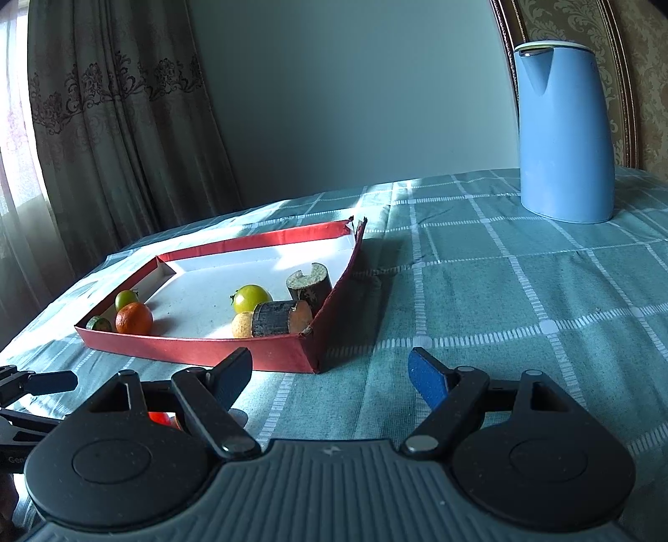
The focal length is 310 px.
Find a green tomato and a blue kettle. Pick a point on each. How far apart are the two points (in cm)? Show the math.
Green tomato: pixel (249, 296), depth ~ 25.5 cm
Blue kettle: pixel (567, 156), depth ~ 27.0 cm
Offset across the image ~ 38.2 cm
Depth offset = 27.0 - 25.5 = 1.5 cm
Straight-line distance = sqrt(offset across the image**2 + depth offset**2) = sqrt(38.2**2 + 1.5**2) = 38.2 cm
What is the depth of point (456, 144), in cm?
92.2
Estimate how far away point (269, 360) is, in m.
0.202
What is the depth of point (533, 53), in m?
0.230
